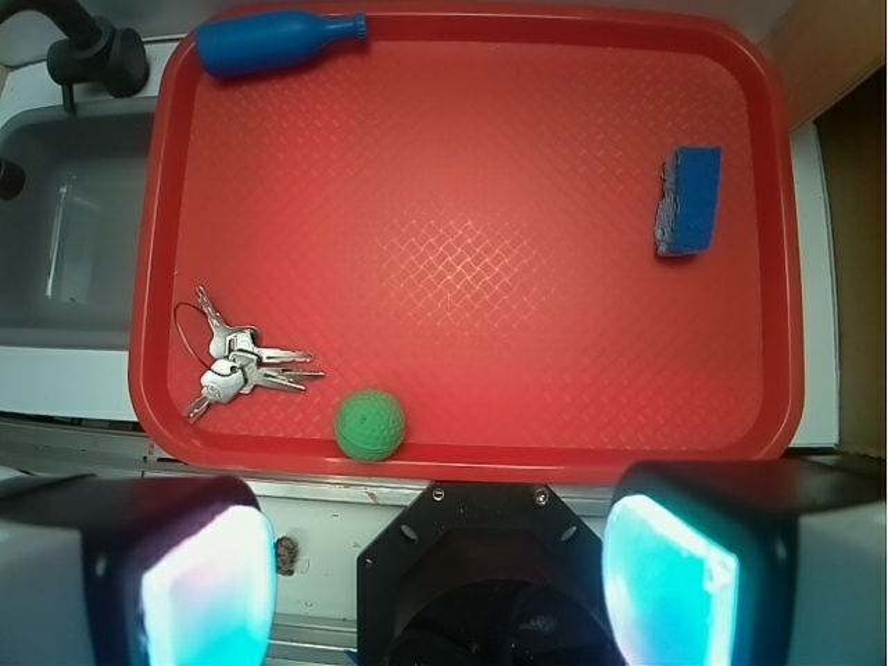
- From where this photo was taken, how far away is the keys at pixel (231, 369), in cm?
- Depth: 28.5 cm.
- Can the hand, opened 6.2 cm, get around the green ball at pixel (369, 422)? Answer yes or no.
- yes
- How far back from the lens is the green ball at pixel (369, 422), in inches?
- 10.2 in or so.
